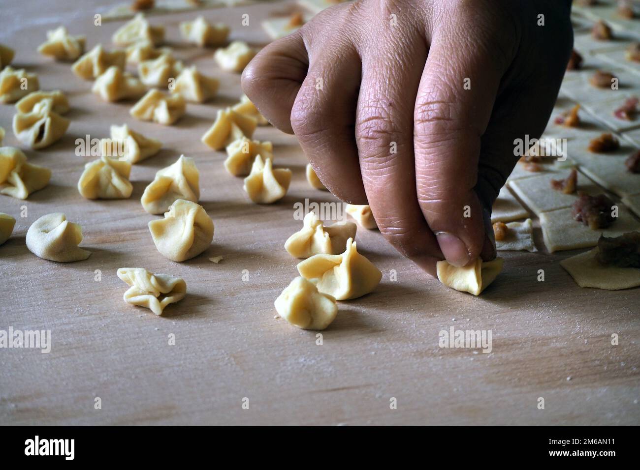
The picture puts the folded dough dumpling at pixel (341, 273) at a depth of 27.9 centimeters.
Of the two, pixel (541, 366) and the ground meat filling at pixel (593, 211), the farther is the ground meat filling at pixel (593, 211).
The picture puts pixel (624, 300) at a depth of 27.6 centimeters.
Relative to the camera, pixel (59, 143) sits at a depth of 35.5 centimeters.
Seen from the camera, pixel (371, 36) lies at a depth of 27.2 centimeters.
